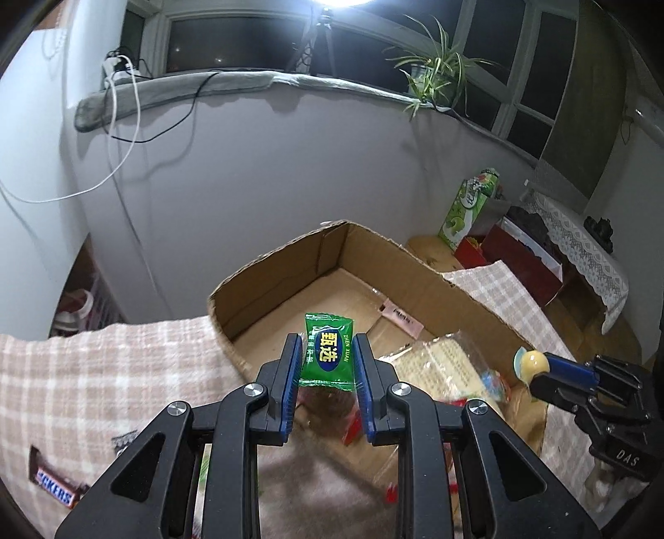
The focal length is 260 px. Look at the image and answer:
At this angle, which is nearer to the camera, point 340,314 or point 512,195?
point 340,314

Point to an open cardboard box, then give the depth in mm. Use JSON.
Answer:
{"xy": [266, 277], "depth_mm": 198}

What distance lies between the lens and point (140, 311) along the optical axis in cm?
64.9

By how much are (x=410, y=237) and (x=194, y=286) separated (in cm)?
71.2

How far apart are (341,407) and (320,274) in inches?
5.71

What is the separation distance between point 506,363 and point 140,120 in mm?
672

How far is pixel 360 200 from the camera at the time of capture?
662 mm

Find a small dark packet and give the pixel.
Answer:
[122,442]

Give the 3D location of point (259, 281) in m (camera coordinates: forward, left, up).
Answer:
(0.194, 0.053, -0.004)

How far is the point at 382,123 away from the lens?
0.51 metres

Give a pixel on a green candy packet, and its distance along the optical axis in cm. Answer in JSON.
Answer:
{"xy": [327, 352], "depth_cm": 11.1}

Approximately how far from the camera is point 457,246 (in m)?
0.81

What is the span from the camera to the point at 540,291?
23.25 inches

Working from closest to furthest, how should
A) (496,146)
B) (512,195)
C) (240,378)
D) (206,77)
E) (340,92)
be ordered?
(240,378) < (206,77) < (340,92) < (496,146) < (512,195)

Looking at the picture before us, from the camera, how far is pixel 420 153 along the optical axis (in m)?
0.61

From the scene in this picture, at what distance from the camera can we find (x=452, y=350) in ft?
0.59

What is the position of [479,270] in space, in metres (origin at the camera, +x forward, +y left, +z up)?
(0.347, -0.238, 0.009)

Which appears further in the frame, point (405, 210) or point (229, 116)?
point (405, 210)

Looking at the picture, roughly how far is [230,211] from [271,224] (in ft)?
0.36

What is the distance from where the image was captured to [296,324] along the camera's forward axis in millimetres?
221

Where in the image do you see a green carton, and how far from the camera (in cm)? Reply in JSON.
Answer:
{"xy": [468, 207], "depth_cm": 73.5}
